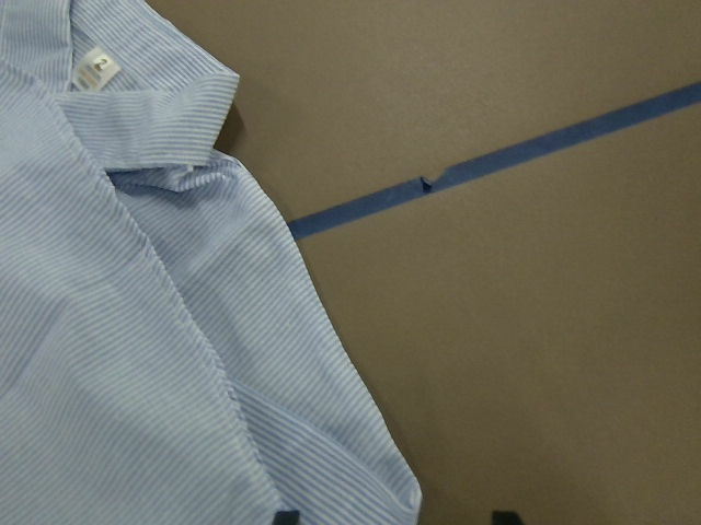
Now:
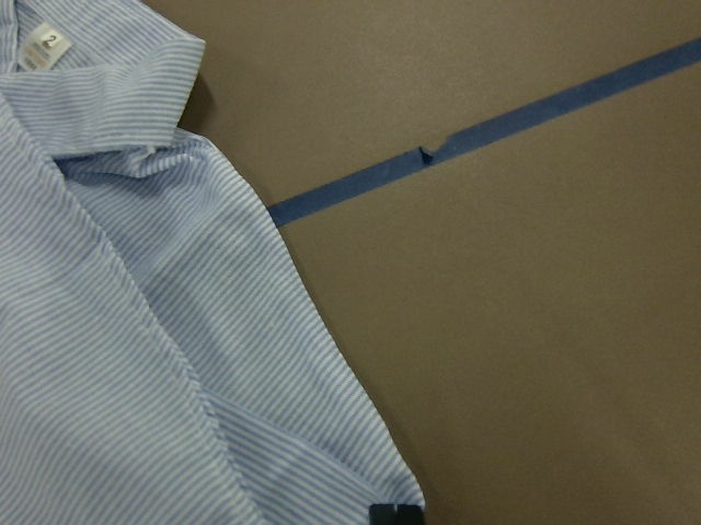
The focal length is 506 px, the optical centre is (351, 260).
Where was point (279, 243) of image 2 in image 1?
[296, 254]
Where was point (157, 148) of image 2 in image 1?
[194, 166]
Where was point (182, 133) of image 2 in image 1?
[216, 154]
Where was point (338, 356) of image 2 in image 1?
[344, 354]
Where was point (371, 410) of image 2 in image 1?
[370, 402]
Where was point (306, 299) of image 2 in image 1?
[317, 304]
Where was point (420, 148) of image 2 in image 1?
[421, 177]
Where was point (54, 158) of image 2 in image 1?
[106, 171]
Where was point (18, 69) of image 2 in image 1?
[72, 88]
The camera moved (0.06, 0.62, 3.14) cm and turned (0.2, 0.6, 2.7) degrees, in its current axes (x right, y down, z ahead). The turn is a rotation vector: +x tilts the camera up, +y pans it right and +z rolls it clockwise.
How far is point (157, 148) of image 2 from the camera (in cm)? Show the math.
Same point in image 1: (194, 166)
Lens distortion: small
Corrected for the turn = (194, 166) rotated by (-0.2, -0.6, -2.7) degrees = (184, 175)
Parallax in x = 184 - 157 = 27 px
Pixels from centre = 184 - 351 = -167 px
Depth = (focal length * move right - pixels from centre * move ahead) / parallax = (506 * 0.06 - (-167) * 3.14) / 27 = (30.36 - (-524.38)) / 27 = 554.74 / 27 = 20.5 cm
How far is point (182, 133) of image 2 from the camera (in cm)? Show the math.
Same point in image 1: (216, 154)
Lens distortion: small
Corrected for the turn = (216, 154) rotated by (-0.2, -0.6, -2.7) degrees = (206, 162)
Parallax in y = 162 - 133 = 29 px
Pixels from centre = 162 - 260 = -98 px
Depth = (focal length * move down - pixels from centre * move ahead) / parallax = (506 * 0.62 - (-98) * 3.14) / 29 = (313.72 - (-307.72)) / 29 = 621.44 / 29 = 21.4 cm
